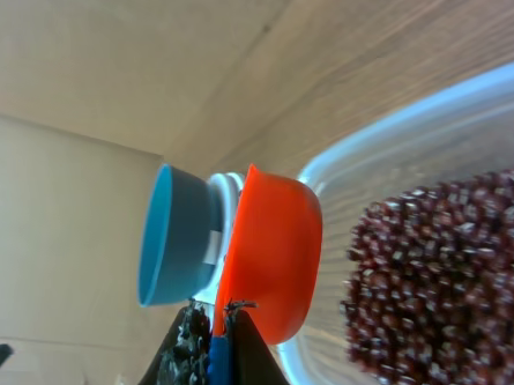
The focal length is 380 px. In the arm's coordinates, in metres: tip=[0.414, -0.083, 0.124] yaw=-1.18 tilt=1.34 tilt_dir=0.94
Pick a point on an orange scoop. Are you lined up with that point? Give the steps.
Orange scoop: at (270, 266)
Going straight down, the gripper lands at: (490, 355)
Offset right in the image ≈ -0.004 m
Offset up in the image ≈ 0.020 m
Image right, in the arm's axes = (cos(yaw), sin(yaw)) = (cos(-1.18), sin(-1.18)) = (0.381, -0.925)
Image up, in the arm's axes = (-sin(yaw), cos(yaw)) = (0.925, 0.381)
Move = offset right * image right + offset up * image up = -0.004 * (0.381, -0.925) + 0.020 * (0.925, 0.381) = (0.017, 0.011) m
Goal = tip + move = (0.414, -0.083) + (0.017, 0.011) = (0.431, -0.072) m
Length of the move = sqrt(0.017^2 + 0.011^2) = 0.02025 m
Lined up (within 0.02 m)? 0.02025 >= 0.02, so no
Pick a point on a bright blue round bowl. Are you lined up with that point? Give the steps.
Bright blue round bowl: at (184, 214)
Going straight down, the gripper lands at: (490, 355)
Offset right in the image ≈ -0.233 m
Offset up in the image ≈ 0.157 m
Image right, in the arm's axes = (cos(yaw), sin(yaw)) = (cos(-1.18), sin(-1.18)) = (0.381, -0.925)
Image up, in the arm's axes = (-sin(yaw), cos(yaw)) = (0.925, 0.381)
Move = offset right * image right + offset up * image up = -0.233 * (0.381, -0.925) + 0.157 * (0.925, 0.381) = (0.056, 0.275) m
Goal = tip + move = (0.414, -0.083) + (0.056, 0.275) = (0.470, 0.192) m
Length of the move = sqrt(0.056^2 + 0.275^2) = 0.281 m
Lined up (within 0.02 m)? 0.281 >= 0.02, so no
